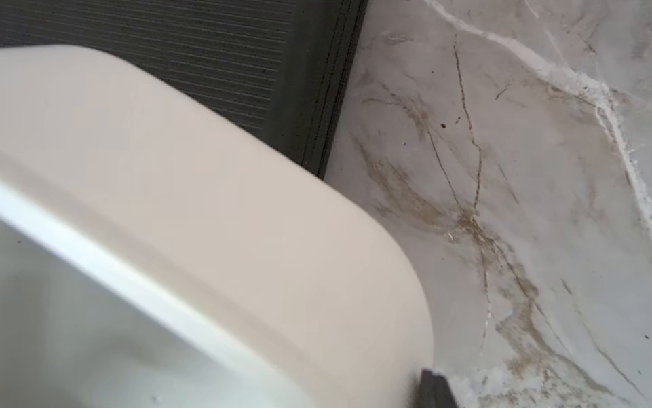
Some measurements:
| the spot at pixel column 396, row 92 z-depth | 28 cm |
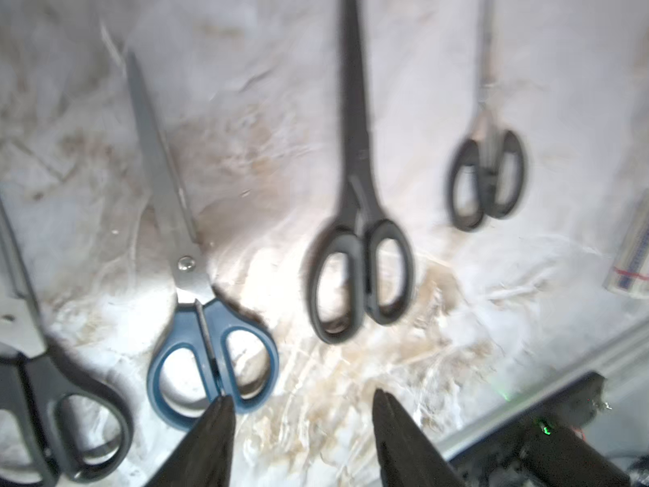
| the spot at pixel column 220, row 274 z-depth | 13 cm |
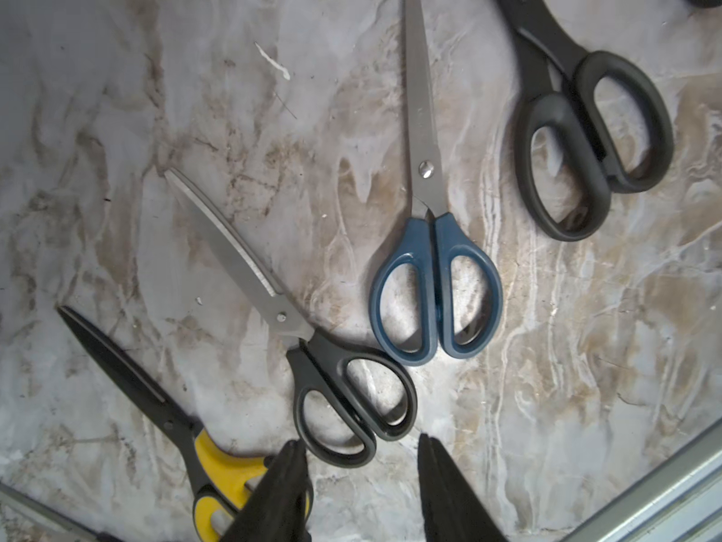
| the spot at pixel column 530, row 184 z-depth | 14 cm |
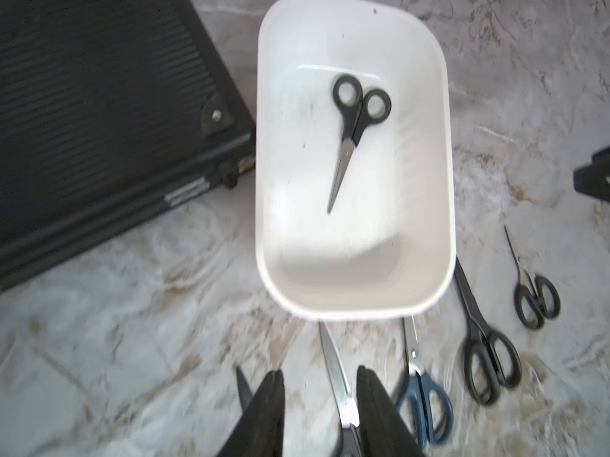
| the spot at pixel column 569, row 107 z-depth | 32 cm |
